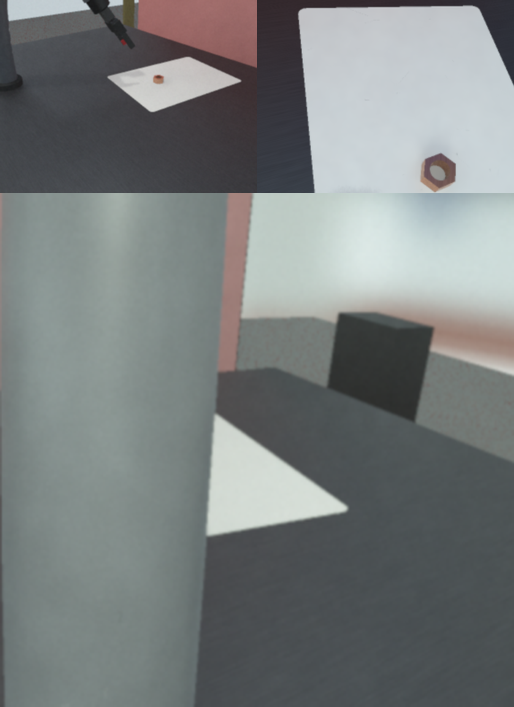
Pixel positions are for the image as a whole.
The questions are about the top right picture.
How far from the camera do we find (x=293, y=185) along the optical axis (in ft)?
0.838

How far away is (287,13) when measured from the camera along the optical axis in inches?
14.66

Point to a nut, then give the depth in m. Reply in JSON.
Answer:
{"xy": [444, 166], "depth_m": 0.270}

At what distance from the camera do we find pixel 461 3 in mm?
424

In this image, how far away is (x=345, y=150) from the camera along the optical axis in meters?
0.279

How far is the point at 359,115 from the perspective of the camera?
0.303m
